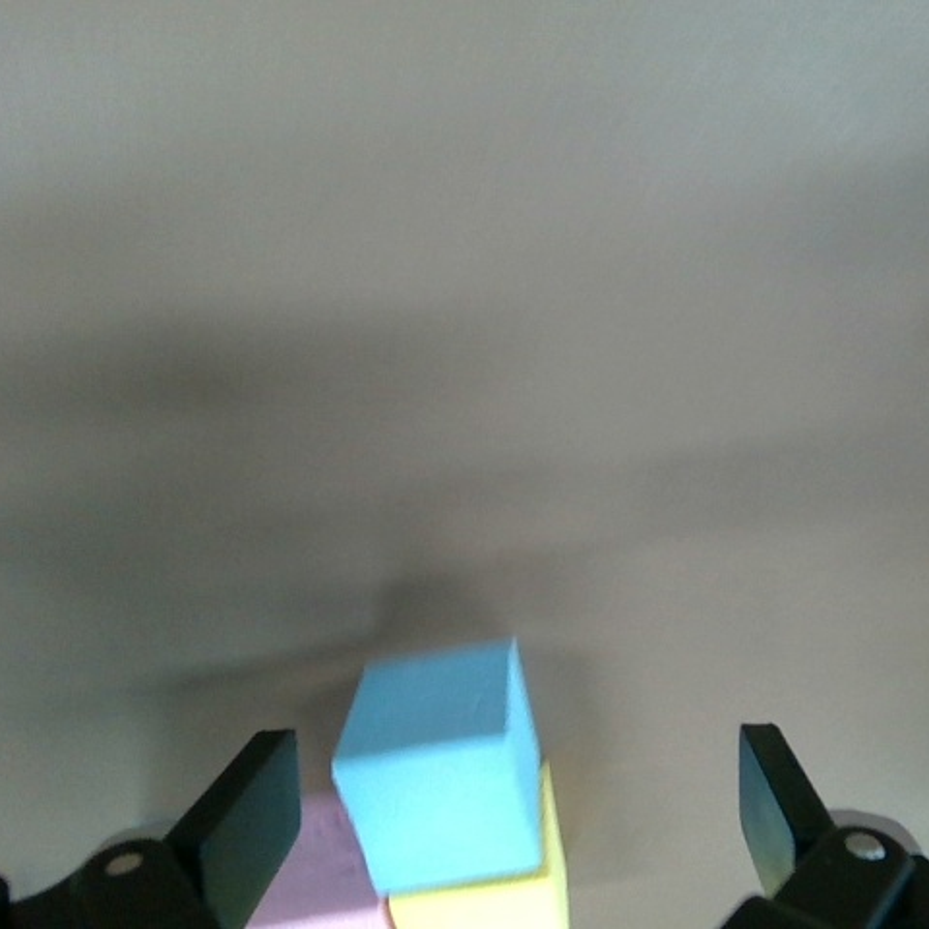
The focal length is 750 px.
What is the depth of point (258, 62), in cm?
22.8
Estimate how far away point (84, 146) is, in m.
0.23
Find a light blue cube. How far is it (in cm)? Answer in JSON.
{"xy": [440, 761], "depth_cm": 23.4}
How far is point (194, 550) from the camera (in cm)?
28.0
